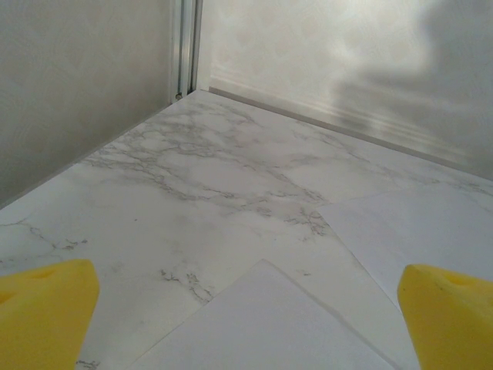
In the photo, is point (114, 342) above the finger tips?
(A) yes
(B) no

B

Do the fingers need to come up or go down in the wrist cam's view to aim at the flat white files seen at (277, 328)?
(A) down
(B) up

A

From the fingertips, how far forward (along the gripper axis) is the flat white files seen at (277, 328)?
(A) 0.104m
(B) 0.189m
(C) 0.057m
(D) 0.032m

C

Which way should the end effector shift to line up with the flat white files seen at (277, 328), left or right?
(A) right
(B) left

A

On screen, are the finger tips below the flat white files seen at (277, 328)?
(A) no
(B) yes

A

